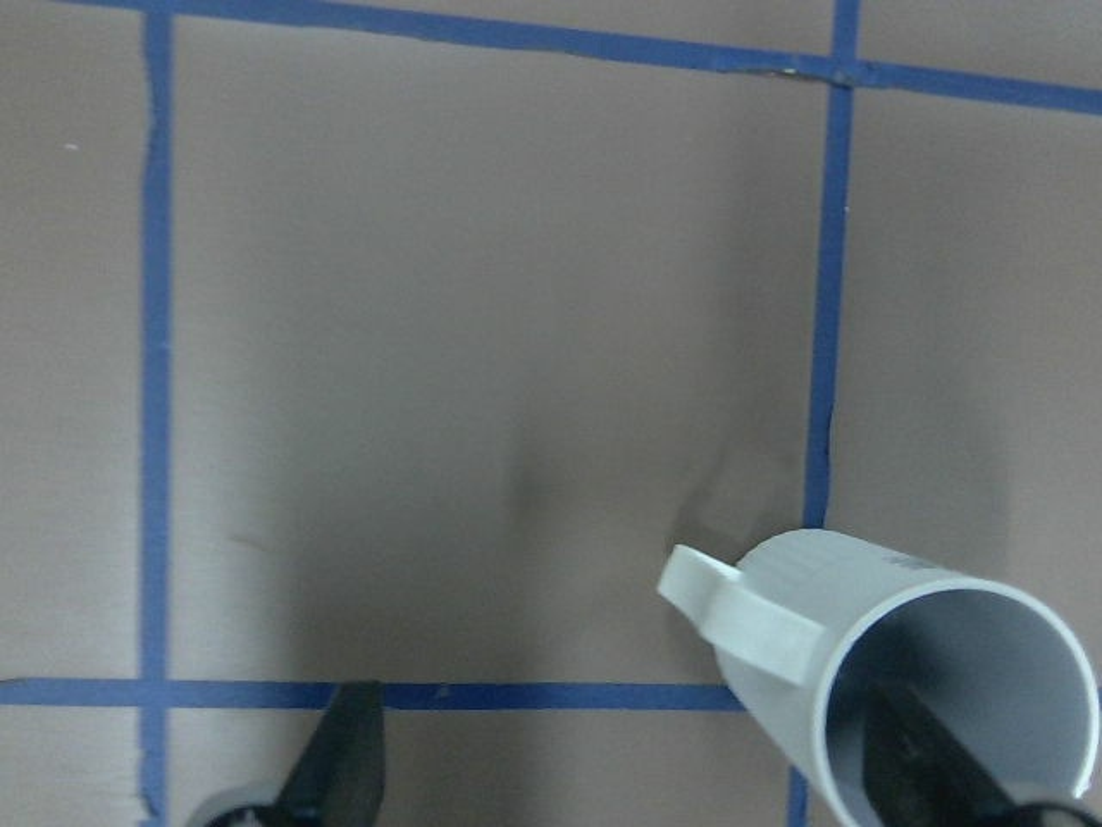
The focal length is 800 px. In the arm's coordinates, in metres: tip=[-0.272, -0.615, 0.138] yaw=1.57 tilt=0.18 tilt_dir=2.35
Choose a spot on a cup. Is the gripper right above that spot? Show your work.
Cup: pixel (992, 664)
Spot straight below the gripper: (546, 578)
Error right in the image: about 0.133 m
Error up in the image: about -0.021 m
Image right, in the arm's axes = (cos(yaw), sin(yaw)) = (cos(1.57), sin(1.57)) = (0.001, 1.000)
Image up, in the arm's axes = (-sin(yaw), cos(yaw)) = (-1.000, 0.001)
Move = error right * image right + error up * image up = 0.133 * (0.001, 1.000) + (-0.021) * (-1.000, 0.001) = (0.021, 0.133) m
Goal = tip + move = (-0.272, -0.615) + (0.021, 0.133) = (-0.251, -0.482) m
Length of the move = sqrt(0.021^2 + 0.133^2) = 0.135 m
Lined up (within 0.02 m)? 0.135 >= 0.02, so no
